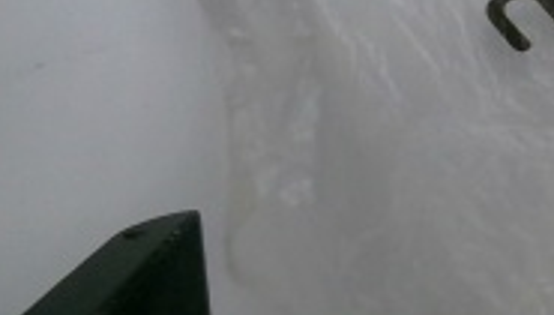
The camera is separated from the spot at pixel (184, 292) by 9.5cm.
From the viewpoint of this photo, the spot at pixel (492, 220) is 16.3cm away.
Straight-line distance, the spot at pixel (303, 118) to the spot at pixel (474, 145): 5.0cm.
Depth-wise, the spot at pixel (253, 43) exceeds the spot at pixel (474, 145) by 3.7cm.
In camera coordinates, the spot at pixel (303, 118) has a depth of 19.4cm.
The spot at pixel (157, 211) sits 18.0cm from the camera.
